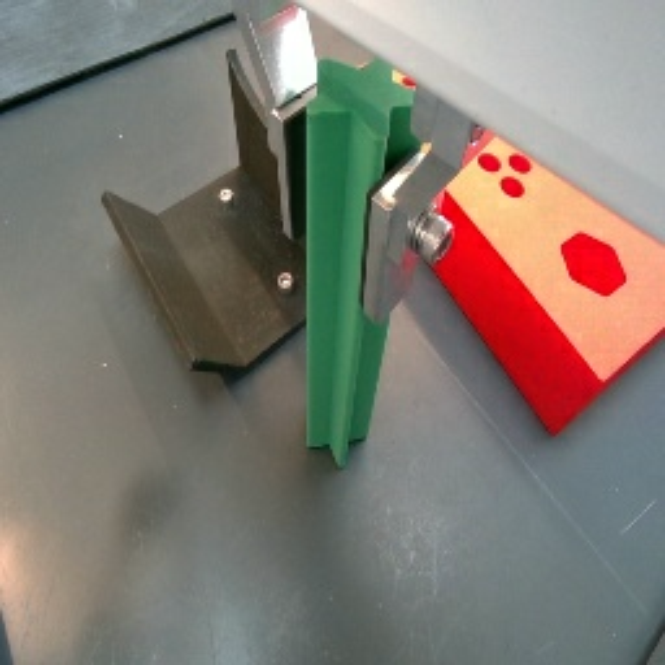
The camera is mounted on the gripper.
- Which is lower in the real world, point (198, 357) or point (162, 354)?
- Point (162, 354).
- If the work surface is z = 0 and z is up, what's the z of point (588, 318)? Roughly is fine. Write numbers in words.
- Fifty millimetres.
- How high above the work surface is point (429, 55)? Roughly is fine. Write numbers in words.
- One hundred seventy-four millimetres.
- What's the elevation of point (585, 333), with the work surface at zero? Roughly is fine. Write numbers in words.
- Fifty millimetres.
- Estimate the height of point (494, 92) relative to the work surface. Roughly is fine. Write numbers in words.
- One hundred seventy-six millimetres.
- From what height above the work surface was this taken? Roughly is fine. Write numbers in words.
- Two hundred fourteen millimetres.
